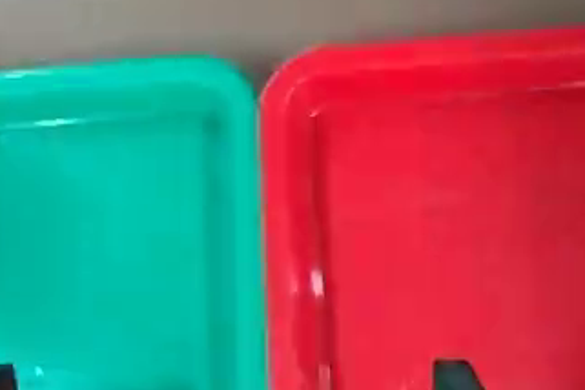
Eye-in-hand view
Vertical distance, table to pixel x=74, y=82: 31 millimeters
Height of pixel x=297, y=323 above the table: 28 millimeters
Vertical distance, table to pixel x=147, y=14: 0 millimeters
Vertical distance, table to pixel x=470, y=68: 29 millimeters
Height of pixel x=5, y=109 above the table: 17 millimeters
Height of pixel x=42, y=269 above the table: 0 millimeters
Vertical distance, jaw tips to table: 223 millimeters
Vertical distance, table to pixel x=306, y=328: 18 millimeters
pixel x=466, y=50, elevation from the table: 34 millimeters
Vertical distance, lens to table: 385 millimeters
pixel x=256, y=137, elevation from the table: 30 millimeters
